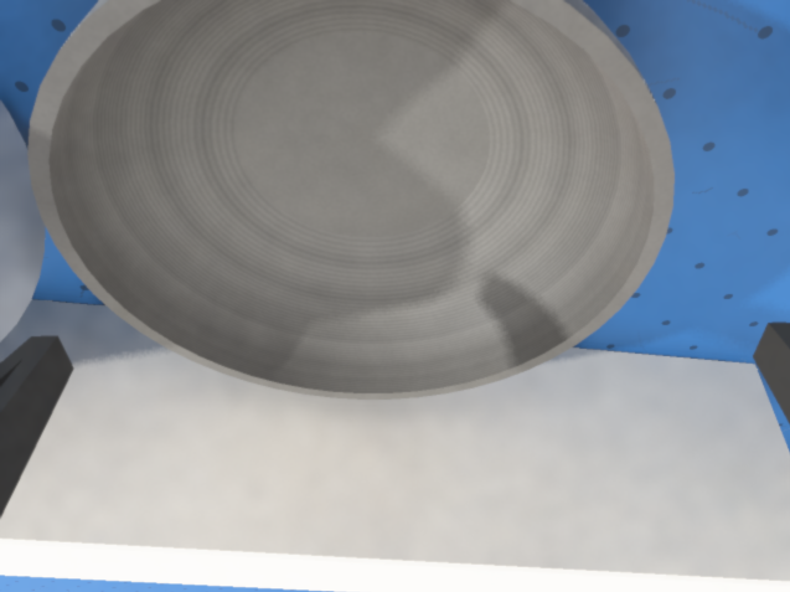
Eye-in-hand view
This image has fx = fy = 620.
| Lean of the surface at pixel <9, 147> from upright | 0° |
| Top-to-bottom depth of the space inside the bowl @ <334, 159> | 1.1 inches |
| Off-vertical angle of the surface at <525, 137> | 65° |
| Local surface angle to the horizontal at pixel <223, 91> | 25° |
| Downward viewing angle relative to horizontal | 38° |
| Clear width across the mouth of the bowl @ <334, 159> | 3.9 inches |
